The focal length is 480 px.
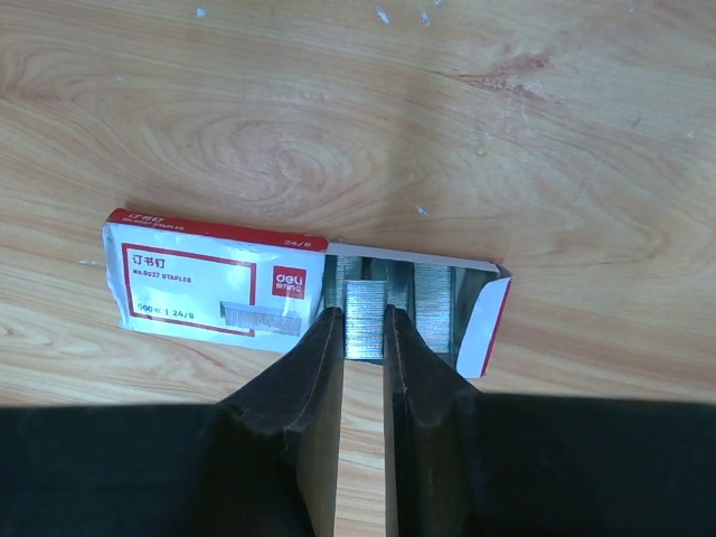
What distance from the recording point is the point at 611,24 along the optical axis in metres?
0.119

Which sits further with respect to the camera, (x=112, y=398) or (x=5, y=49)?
(x=112, y=398)

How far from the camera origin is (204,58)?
132 millimetres

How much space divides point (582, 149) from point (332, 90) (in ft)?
0.235

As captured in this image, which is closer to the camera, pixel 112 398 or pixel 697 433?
pixel 697 433

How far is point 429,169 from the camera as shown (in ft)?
0.458

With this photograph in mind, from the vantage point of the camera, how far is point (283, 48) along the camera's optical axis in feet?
0.424

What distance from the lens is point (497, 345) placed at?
0.536 ft

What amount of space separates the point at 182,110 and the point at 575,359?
149 millimetres

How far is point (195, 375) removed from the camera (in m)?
0.182

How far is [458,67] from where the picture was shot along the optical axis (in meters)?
0.127

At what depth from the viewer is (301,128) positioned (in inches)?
5.43

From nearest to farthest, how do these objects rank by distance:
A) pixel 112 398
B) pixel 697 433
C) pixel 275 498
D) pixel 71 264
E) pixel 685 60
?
pixel 697 433 → pixel 275 498 → pixel 685 60 → pixel 71 264 → pixel 112 398

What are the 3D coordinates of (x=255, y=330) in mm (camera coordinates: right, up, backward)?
(-33, -20, -155)

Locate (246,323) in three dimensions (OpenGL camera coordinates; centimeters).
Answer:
(-3.6, -1.8, -15.4)

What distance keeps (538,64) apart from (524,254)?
5.5 centimetres

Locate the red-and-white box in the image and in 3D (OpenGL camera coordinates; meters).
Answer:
(216, 285), at (-0.044, -0.005, -0.149)

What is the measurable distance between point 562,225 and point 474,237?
1.02 inches
